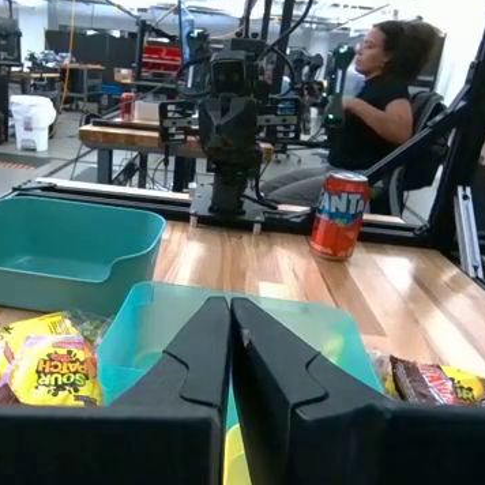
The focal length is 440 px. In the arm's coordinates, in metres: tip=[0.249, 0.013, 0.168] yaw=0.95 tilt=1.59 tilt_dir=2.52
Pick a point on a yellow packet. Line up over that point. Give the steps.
Yellow packet: at (6, 337)
Where the gripper would land: below the image
Gap right in the image ≈ -0.158 m
Gap up in the image ≈ 0.229 m
Image right, in the arm's axes = (cos(yaw), sin(yaw)) = (cos(0.95), sin(0.95)) = (0.582, 0.813)
Image up, in the arm's axes = (-sin(yaw), cos(yaw)) = (-0.813, 0.582)
Move = gap right × image right + gap up × image up = -0.158 × (0.582, 0.813) + 0.229 × (-0.813, 0.582) = (-0.278, 0.005) m
Goal = tip + move = (0.249, 0.013) + (-0.278, 0.005) = (-0.029, 0.018) m
Length of the move = √((-0.278)² + 0.005²) = 0.278 m
Lined up already (within 0.02 m)? 0.278 ≥ 0.02, so no
